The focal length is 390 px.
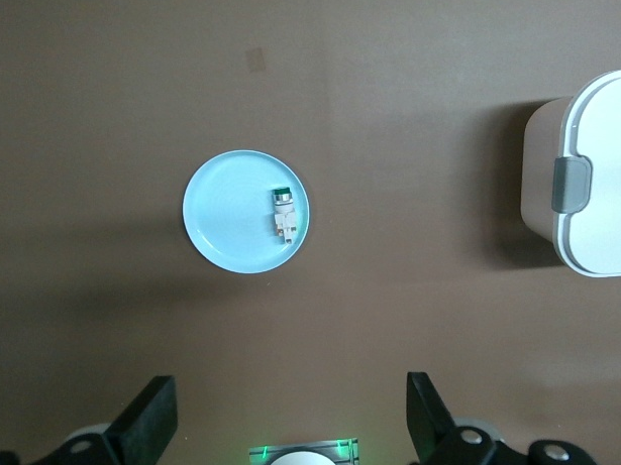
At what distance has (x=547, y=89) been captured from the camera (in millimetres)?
556

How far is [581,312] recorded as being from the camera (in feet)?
2.10

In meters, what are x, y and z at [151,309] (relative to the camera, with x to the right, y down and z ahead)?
(-0.254, 0.123, 0.628)

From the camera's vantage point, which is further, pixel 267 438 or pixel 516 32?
pixel 267 438

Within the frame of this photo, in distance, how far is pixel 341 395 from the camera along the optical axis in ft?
2.20

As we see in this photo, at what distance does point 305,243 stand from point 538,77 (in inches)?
16.38

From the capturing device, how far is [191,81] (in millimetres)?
547

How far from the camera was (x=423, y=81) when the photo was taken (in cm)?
55.1

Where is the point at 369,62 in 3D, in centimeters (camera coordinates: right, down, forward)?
(8.2, -23.8, 54.4)

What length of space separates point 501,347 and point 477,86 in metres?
0.43

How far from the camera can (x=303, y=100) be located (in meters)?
0.56

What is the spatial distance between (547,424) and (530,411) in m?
0.05

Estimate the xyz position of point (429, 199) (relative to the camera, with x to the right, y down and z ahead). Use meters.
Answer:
(0.181, -0.051, 0.592)

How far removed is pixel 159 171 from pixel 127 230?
104 millimetres

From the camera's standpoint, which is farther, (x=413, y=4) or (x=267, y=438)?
(x=267, y=438)

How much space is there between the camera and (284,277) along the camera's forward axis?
0.62 metres

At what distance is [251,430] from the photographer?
686 millimetres

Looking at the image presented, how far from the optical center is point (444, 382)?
26.33 inches

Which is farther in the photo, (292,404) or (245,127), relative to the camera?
(292,404)

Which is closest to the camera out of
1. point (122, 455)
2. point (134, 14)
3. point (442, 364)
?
point (122, 455)

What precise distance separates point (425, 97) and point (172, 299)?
1.615 feet

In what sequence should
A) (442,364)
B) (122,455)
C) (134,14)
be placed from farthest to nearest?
(442,364)
(134,14)
(122,455)

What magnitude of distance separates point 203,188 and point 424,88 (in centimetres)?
35.0
